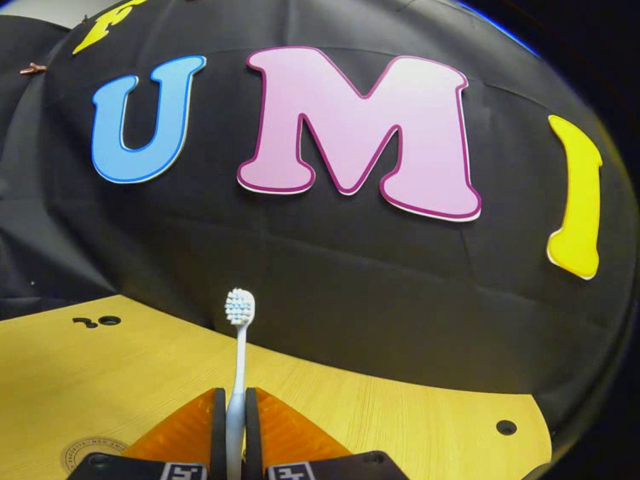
**Question:** what is distance of the point at (x=46, y=309) to the camera
Give it in cm. Use a full sentence.
**Answer:** The distance between the camera and the point at (x=46, y=309) comes out to 48.7 cm.

**Question:** what is distance of the point at (x=400, y=318) to the camera
Give it in cm. Use a full sentence.
**Answer:** The distance between the camera and the point at (x=400, y=318) comes out to 39.7 cm.

**Question:** what is distance of the point at (x=289, y=395) to the camera
Give it in cm. Use a full sentence.
**Answer:** The distance between the camera and the point at (x=289, y=395) comes out to 33.6 cm.

**Question:** what is distance of the point at (x=123, y=157) to the camera
Give it in cm. Use a full sentence.
**Answer:** The distance between the camera and the point at (x=123, y=157) comes out to 44.2 cm.

**Question:** what is distance of the point at (x=151, y=410) to the camera
Give it in cm. Use a full sentence.
**Answer:** The distance between the camera and the point at (x=151, y=410) comes out to 22.7 cm.

**Question:** what is distance of the point at (x=117, y=141) to the camera
Give it in cm. Use a full sentence.
**Answer:** The distance between the camera and the point at (x=117, y=141) comes out to 43.8 cm.

**Question:** Report the point-to-point distance between the point at (x=231, y=335) and the point at (x=151, y=410). Give it in cm. Use a full sentence.
**Answer:** A string stretched from the point at (x=231, y=335) to the point at (x=151, y=410) would measure 27.1 cm.

